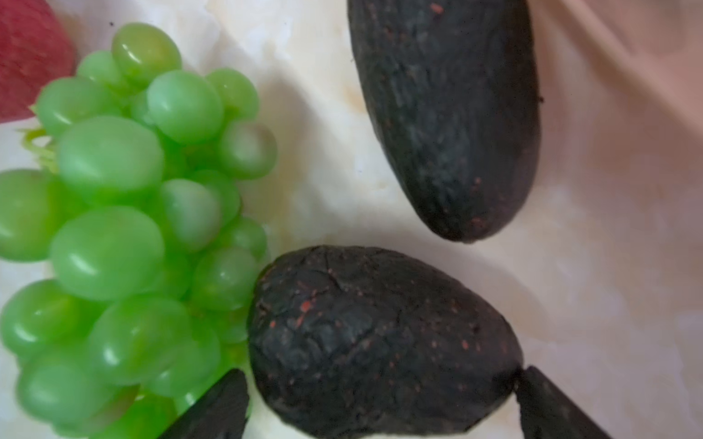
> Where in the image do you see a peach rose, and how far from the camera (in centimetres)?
There isn't a peach rose in this view.
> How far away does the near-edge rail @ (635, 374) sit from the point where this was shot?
I don't see any near-edge rail in this image.
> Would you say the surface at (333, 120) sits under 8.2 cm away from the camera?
Nope.
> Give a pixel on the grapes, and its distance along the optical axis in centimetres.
(109, 244), 7.0 cm
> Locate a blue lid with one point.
I can't answer that: there isn't a blue lid in the photo.
